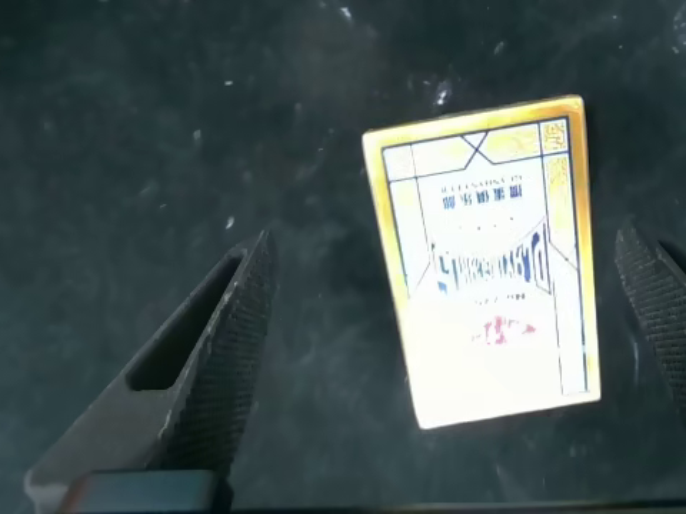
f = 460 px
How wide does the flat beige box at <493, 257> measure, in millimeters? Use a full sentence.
The flat beige box at <493, 257> has a width of 62 mm.
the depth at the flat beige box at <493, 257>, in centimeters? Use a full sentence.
The camera sees the flat beige box at <493, 257> at a depth of 13.8 cm.
